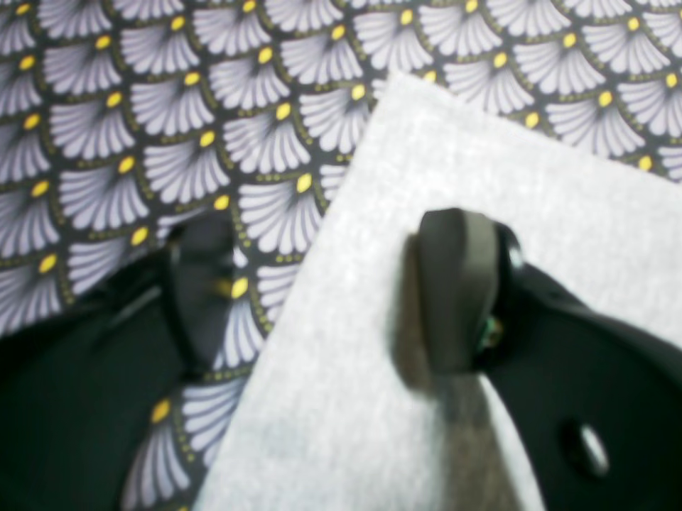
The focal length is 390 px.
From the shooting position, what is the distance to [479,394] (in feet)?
0.355

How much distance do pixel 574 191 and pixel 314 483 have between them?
120 mm

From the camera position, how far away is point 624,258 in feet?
0.399

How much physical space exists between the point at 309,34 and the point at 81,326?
13.3 cm

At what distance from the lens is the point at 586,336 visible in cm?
6.5

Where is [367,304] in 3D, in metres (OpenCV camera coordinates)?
(0.008, 0.015, 0.116)

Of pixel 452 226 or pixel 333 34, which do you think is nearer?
pixel 452 226

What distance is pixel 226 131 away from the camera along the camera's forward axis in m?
0.134

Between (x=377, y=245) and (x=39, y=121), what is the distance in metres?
0.128

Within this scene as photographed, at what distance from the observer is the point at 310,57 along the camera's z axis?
0.475 ft

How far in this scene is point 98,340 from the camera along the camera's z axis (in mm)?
65

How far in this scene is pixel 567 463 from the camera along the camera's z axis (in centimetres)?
7.0

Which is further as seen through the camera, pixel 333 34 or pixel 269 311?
pixel 333 34

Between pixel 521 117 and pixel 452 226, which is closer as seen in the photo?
pixel 452 226

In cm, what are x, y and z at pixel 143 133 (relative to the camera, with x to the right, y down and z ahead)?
(-7.0, -4.3, 13.4)

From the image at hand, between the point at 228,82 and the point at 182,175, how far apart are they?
4.0cm

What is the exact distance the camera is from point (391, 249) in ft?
0.401

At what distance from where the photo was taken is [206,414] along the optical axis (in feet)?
0.349

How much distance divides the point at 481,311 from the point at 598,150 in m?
0.092

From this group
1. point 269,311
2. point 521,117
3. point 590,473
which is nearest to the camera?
point 590,473

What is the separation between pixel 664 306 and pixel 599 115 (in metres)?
0.069

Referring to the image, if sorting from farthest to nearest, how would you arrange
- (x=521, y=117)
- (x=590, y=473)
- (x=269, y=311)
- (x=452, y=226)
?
1. (x=521, y=117)
2. (x=269, y=311)
3. (x=452, y=226)
4. (x=590, y=473)

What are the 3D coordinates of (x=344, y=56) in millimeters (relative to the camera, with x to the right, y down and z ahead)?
(1, -75, 145)
